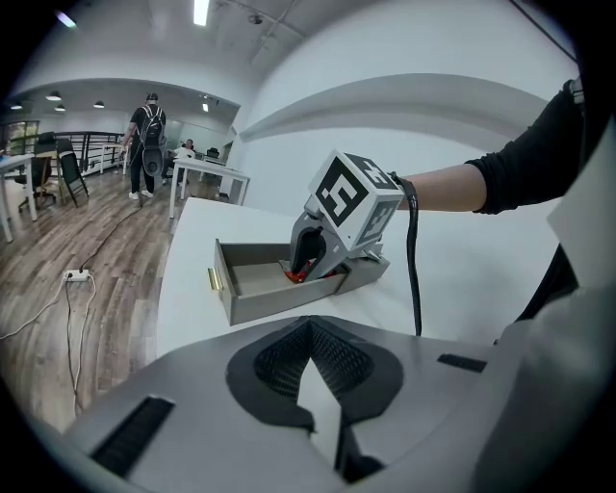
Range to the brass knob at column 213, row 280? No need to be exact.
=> Approx. 159 millimeters
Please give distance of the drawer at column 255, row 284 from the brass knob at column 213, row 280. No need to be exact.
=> Approx. 72 millimeters
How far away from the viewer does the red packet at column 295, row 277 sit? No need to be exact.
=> Approx. 258 millimeters
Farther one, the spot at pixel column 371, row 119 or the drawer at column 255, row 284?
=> The spot at pixel column 371, row 119
